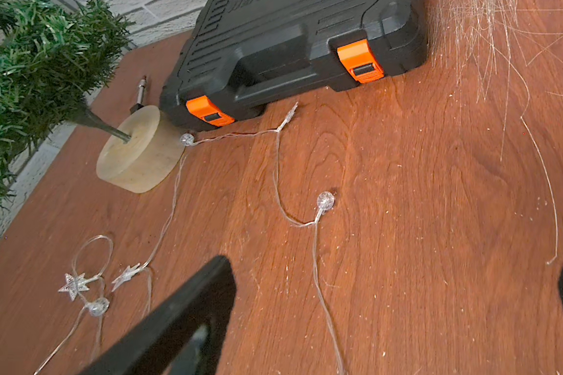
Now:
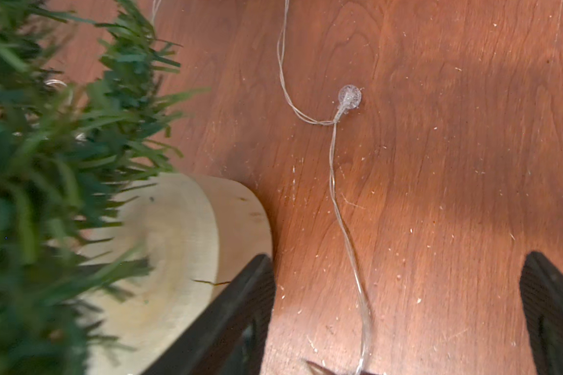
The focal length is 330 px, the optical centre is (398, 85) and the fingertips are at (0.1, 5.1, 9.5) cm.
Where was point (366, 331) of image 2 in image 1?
out of view
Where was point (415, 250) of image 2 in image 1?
[379, 312]
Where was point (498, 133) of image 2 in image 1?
[429, 206]
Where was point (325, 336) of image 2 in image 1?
out of view
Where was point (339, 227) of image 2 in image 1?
[322, 307]
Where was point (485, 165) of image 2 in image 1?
[422, 232]
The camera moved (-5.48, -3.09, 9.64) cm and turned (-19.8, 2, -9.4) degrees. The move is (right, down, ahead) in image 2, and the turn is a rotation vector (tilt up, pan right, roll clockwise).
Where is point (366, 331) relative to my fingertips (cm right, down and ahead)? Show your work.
Match in image 1: out of view, so can't triangulate
Estimated depth ≈ 19.8 cm
Right of the camera ≈ -1.9 cm
Down from the camera ≈ 13.8 cm
From the fingertips = (right, down, depth) - fingertips = (-1.9, 13.8, 19.8) - (0.1, 5.1, 9.5) = (-2.0, 8.7, 10.3) cm
Would closing now pinch that exact spot? no
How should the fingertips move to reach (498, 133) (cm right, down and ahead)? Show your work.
Match in image 1: (429, 206)
Lens distortion: small
Corrected for the turn = (429, 206) rotated by (19.8, -2, 9.4) degrees = (406, 90)
Shift in x = 406 - 498 = -92 px
Pixels from centre = 406 - 398 = 8 px
Depth = (focal length × move right - pixels from centre × move ahead) / shift = (330 × (-5.48) - 8 × 9.64) / (-92) = (-1808.4 - 77.12) / (-92) = -1885.52 / (-92) = 20.5 cm
Right of the camera ≈ 6.2 cm
Down from the camera ≈ 2.8 cm
From the fingertips = (right, down, depth) - fingertips = (6.2, 2.8, 20.5) - (0.1, 5.1, 9.5) = (6.1, -2.3, 11.0) cm
Would closing now pinch that exact spot? no
